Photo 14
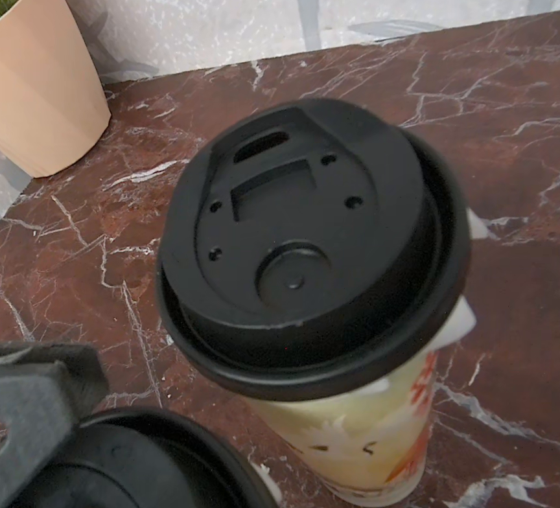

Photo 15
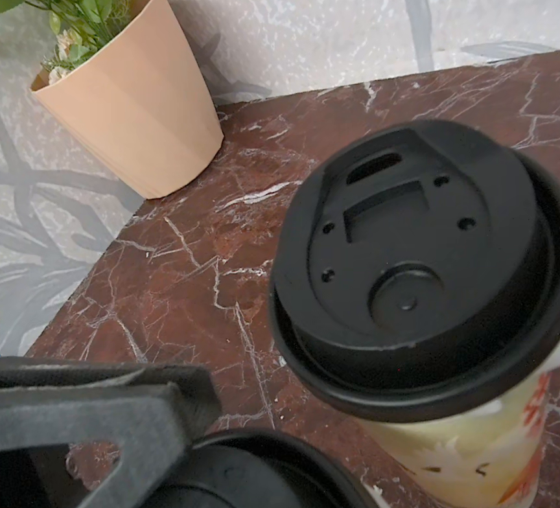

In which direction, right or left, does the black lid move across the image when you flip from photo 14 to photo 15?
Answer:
right
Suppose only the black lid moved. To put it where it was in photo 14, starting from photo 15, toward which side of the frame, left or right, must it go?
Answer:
left
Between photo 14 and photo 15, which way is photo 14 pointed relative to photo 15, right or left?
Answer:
right
